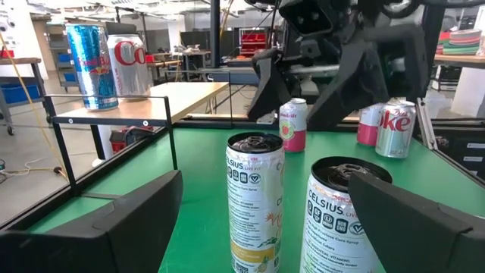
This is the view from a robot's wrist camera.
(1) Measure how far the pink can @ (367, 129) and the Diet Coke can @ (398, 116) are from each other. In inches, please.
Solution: Approx. 3.0 in.
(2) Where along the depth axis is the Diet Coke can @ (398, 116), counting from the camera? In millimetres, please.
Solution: Approx. 517 mm.
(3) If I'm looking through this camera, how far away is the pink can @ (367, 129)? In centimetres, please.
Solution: Approx. 58.3 cm.
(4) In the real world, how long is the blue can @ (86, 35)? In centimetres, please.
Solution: Approx. 13.2 cm.
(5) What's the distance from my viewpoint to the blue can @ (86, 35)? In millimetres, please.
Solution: Approx. 361 mm.
